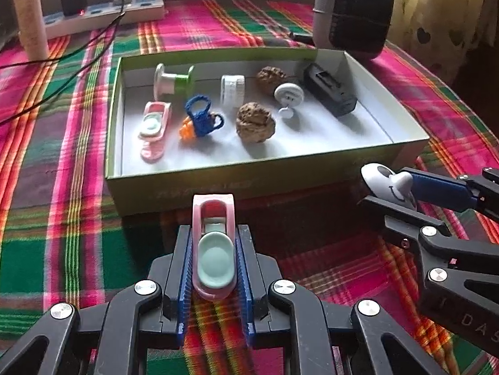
- Tell me how wide the pink clip at <214, 211> is. Use inches. Return JSON.
- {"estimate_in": 0.7}
